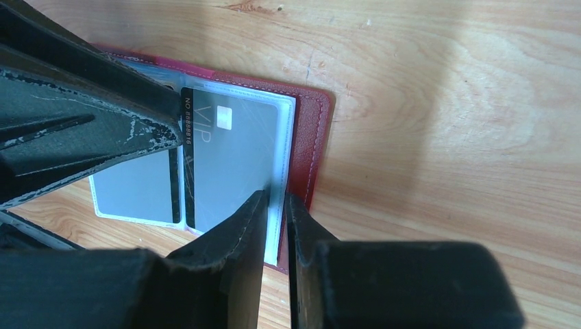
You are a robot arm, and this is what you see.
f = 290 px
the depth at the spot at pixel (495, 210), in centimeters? approx. 11.7 cm
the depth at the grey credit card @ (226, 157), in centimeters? approx. 15.3 cm
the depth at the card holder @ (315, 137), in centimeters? approx. 13.5 cm
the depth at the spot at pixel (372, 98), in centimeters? approx. 12.2 cm
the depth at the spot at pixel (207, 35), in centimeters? approx. 14.3 cm
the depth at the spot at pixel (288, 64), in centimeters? approx. 13.2 cm
